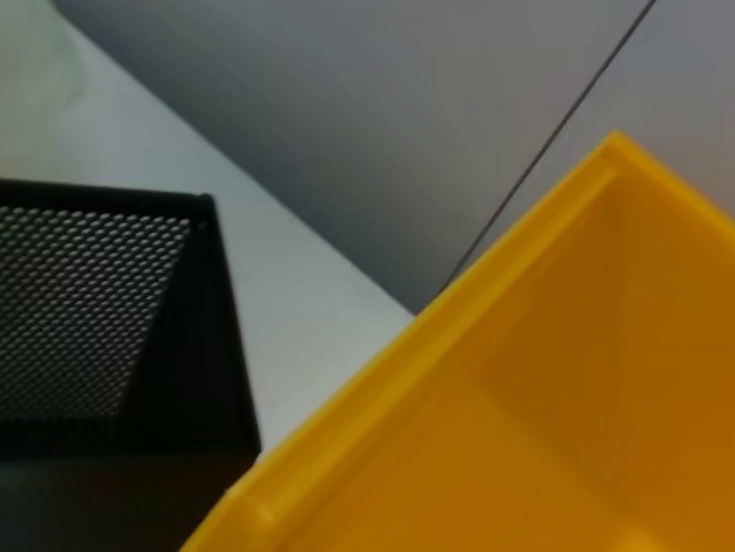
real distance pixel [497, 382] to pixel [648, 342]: 60mm
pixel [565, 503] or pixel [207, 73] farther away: Pixel [207, 73]
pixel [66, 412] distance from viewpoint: 298mm
